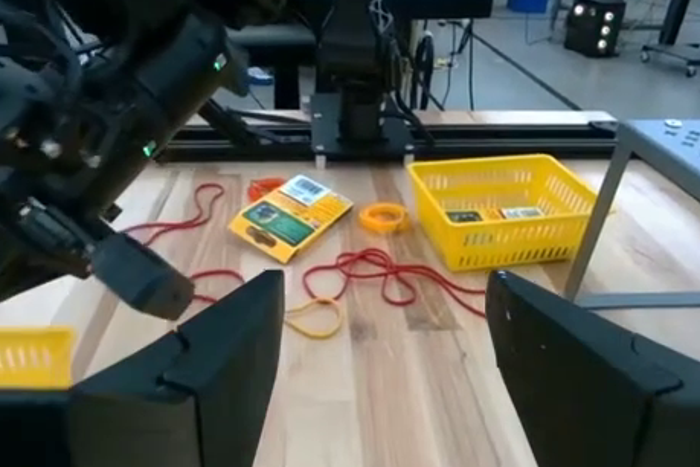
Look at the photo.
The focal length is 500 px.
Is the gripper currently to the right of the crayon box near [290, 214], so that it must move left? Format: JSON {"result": true}
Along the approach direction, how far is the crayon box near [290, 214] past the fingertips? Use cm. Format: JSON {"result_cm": 34.3}
